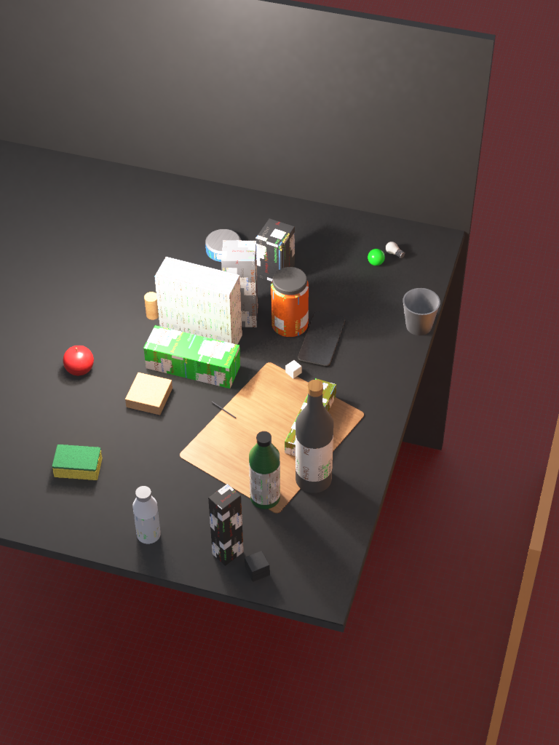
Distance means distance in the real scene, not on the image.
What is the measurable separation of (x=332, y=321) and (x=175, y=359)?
0.388 metres

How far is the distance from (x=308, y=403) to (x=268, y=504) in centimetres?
26.5

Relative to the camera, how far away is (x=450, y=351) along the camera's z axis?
3.856m

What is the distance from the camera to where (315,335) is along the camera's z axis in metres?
3.293

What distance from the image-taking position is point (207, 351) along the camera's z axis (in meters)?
3.181

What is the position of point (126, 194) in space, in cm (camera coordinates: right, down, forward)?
(-38.2, -44.4, 361.7)

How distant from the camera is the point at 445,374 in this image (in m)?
3.931

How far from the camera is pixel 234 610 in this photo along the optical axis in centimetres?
383.4

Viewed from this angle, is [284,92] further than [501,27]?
No

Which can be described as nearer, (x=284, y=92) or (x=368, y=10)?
(x=284, y=92)

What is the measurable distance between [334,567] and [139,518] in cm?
40.1

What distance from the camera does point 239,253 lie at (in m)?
3.174

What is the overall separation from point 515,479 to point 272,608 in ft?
4.767

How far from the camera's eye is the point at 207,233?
3.523 m

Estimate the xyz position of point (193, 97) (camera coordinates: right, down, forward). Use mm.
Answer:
(-206, -656, 3461)

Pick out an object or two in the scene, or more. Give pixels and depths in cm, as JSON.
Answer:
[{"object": "sponge", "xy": [77, 462], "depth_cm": 302.3}, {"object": "bulb", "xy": [394, 249], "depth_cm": 345.1}]

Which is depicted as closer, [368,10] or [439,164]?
[439,164]

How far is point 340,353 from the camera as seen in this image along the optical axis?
326.6cm
